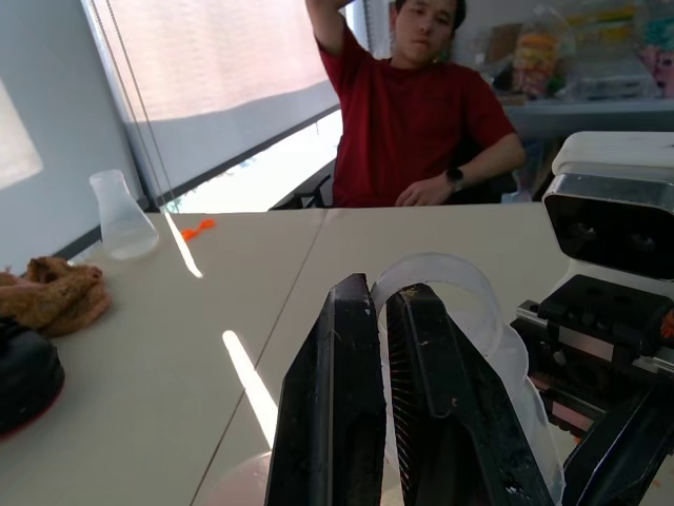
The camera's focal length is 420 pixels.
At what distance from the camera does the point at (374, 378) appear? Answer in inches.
2.5 inches

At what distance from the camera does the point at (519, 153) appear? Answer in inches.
41.6 inches

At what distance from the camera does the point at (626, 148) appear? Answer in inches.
5.4 inches

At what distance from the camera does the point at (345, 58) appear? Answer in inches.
40.1 inches

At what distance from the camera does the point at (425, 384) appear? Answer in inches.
2.5 inches

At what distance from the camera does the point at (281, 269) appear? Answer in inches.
23.4 inches

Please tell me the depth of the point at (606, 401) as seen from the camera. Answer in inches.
6.1 inches

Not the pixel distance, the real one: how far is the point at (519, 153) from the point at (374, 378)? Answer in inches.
44.3 inches

